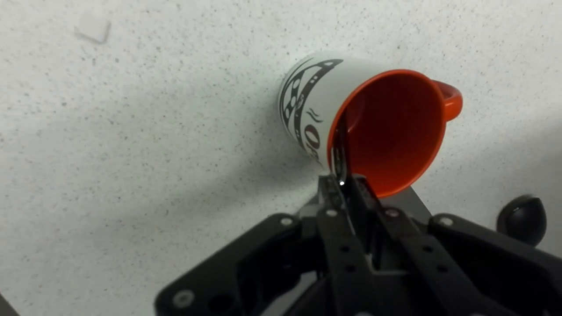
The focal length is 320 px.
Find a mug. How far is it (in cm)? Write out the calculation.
Pixel: (398, 105)
Edge pixels: (288, 73), (437, 153)
Size in pixels = sqrt((437 - 288)^2 + (153 - 73)^2) = 169 px
Actual size ≈ 12.3 cm
Distance from the camera = focal length * actual size / size in pixels = 320 * 12.3 / 169 = 23.3 cm
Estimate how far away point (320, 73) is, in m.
0.218
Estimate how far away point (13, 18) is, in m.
0.194
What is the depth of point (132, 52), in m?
0.220
